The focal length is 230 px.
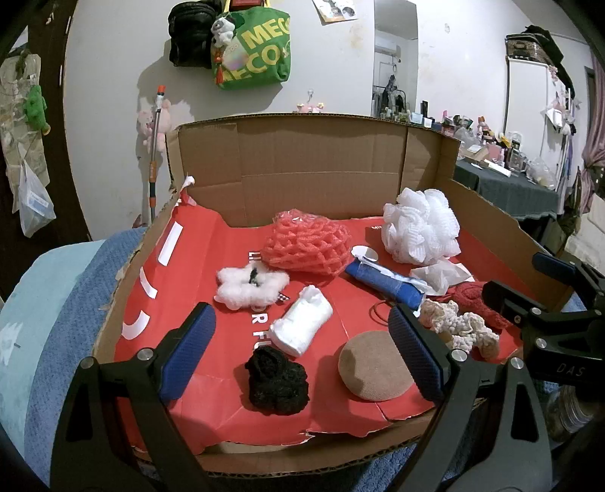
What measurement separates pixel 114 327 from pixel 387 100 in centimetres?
431.8

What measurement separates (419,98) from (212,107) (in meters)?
1.129

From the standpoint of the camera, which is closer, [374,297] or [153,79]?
[374,297]

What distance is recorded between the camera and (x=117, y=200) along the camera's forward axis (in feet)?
3.309

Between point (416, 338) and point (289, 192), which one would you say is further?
point (289, 192)

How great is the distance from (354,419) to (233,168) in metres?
0.261

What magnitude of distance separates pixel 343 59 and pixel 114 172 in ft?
4.375

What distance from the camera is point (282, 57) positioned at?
74.0 cm

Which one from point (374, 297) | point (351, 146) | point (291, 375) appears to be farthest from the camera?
point (351, 146)

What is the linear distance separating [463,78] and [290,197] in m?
1.653

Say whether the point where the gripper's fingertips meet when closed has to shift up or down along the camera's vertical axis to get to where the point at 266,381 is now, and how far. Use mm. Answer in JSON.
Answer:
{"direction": "down", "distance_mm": 39}

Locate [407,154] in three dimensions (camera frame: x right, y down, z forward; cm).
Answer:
(14.4, -11.7, 27.6)

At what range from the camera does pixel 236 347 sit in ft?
0.493

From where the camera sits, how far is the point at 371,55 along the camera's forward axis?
876mm

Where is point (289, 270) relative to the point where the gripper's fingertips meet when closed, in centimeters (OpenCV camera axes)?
(-1.0, -0.8, 8.9)

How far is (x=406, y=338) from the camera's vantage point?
8.6 cm

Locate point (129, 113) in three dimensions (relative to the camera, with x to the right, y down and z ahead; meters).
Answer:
(-0.849, -0.638, 0.795)

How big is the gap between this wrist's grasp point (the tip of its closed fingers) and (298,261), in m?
0.068

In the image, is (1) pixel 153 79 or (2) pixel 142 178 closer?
(1) pixel 153 79

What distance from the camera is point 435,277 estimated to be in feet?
0.622

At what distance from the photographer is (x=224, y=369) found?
5.26 inches

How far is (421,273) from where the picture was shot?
0.202 metres

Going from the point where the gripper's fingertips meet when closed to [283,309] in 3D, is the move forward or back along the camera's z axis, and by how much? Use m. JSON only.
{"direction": "forward", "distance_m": 0.053}

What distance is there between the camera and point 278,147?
0.813 feet

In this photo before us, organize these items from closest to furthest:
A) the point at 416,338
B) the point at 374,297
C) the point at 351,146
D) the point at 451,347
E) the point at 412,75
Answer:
the point at 416,338 < the point at 451,347 < the point at 374,297 < the point at 351,146 < the point at 412,75

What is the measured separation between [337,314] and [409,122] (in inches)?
47.04

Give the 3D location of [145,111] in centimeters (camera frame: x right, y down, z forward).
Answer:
(-74.6, -63.1, 81.2)
